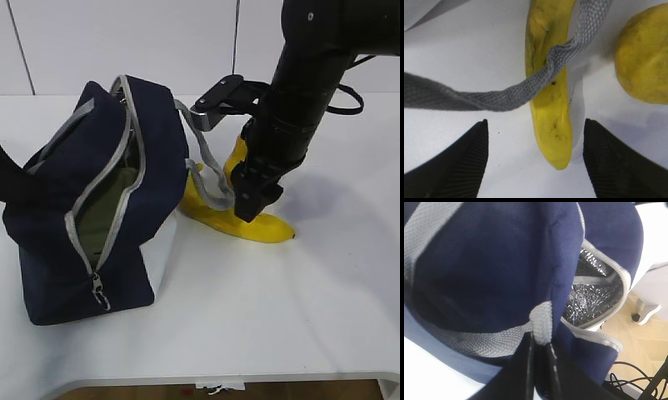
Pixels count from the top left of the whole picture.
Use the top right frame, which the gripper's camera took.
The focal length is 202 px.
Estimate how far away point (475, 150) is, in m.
0.096
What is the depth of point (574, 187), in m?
0.216
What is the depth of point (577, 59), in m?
0.195
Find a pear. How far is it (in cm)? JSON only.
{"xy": [645, 58], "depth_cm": 14.0}
